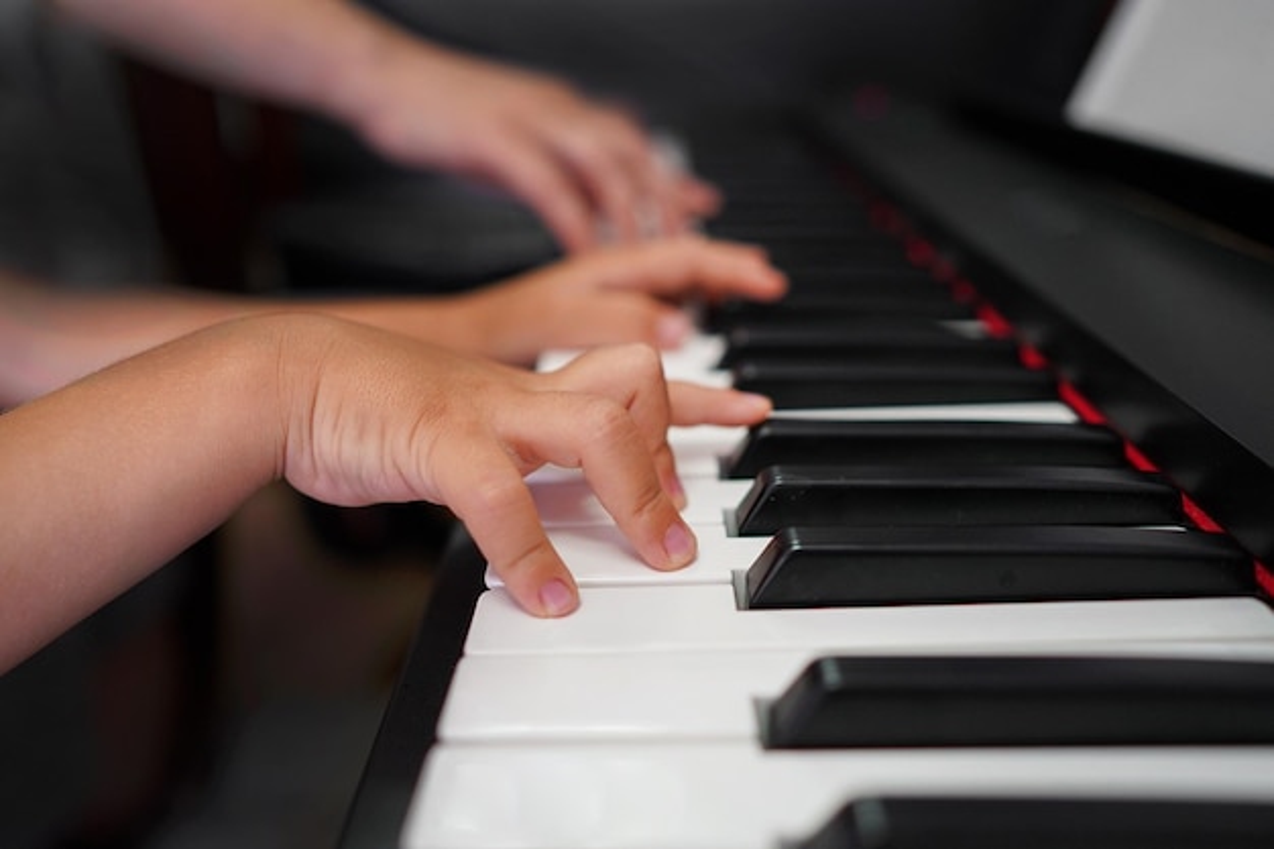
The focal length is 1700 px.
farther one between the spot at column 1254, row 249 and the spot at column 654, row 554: The spot at column 1254, row 249
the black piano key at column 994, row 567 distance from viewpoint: 31.5 cm
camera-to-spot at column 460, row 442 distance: 32.1 cm
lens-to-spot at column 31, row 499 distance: 31.0 cm
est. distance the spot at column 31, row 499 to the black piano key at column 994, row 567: 17.7 cm
